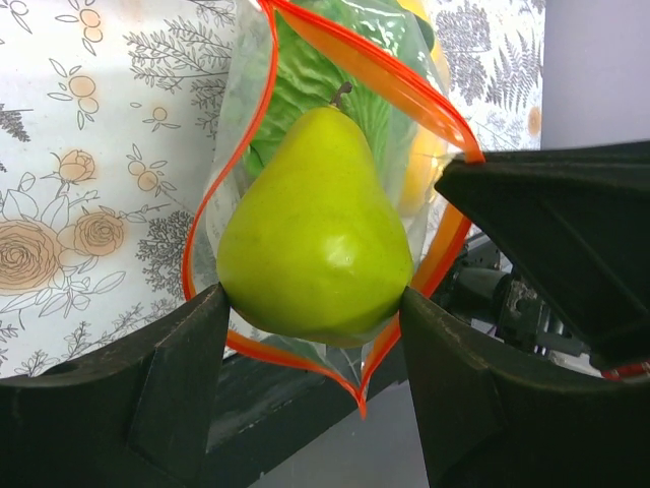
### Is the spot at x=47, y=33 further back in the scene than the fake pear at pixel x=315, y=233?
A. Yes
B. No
A

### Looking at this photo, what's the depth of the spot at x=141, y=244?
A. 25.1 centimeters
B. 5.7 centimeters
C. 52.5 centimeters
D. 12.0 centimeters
A

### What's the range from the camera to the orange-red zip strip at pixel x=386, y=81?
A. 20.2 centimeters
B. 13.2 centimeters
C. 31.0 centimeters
B

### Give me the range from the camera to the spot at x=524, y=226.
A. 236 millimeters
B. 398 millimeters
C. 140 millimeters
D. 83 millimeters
C

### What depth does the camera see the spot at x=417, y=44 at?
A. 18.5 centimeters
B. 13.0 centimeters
A

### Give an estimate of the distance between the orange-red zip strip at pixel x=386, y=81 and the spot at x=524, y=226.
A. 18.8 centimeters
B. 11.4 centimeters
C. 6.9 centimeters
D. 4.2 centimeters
C

